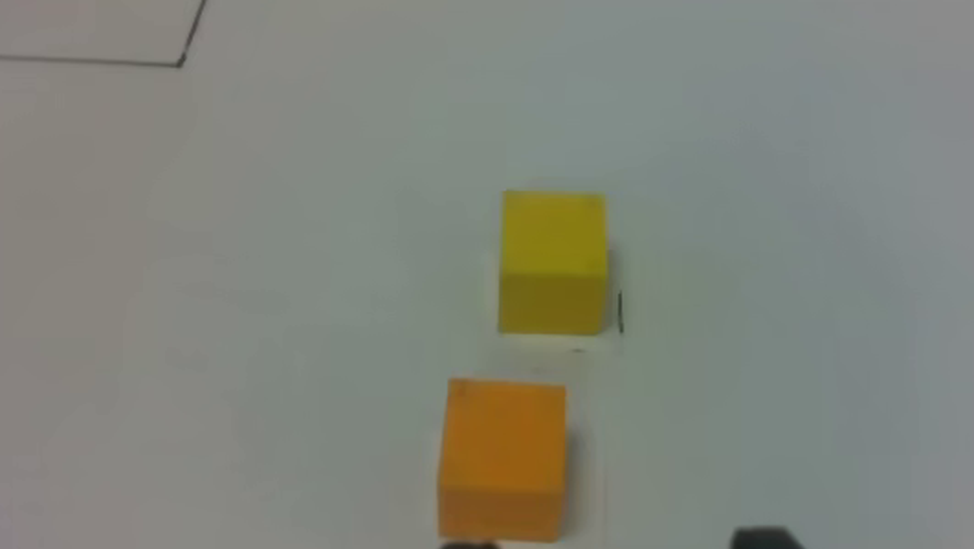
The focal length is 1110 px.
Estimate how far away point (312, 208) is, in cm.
47.4
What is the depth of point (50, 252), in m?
0.45
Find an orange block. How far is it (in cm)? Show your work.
Pixel: (501, 472)
Edge pixels: (500, 538), (505, 382)
Apparent size = √((505 − 500)² + (538 − 382)²) = 156 px
Actual size ≈ 5.3 cm
Distance from the camera = focal length × actual size ÷ apparent size = 1110 × 5.3 ÷ 156 = 37.7 cm
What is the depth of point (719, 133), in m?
0.53
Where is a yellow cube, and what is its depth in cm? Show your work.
Pixel: (554, 254)
Edge pixels: (552, 332), (556, 193)
Apparent size = √((556 − 552)² + (332 − 193)²) = 139 px
Actual size ≈ 5.5 cm
Distance from the camera = focal length × actual size ÷ apparent size = 1110 × 5.5 ÷ 139 = 43.9 cm
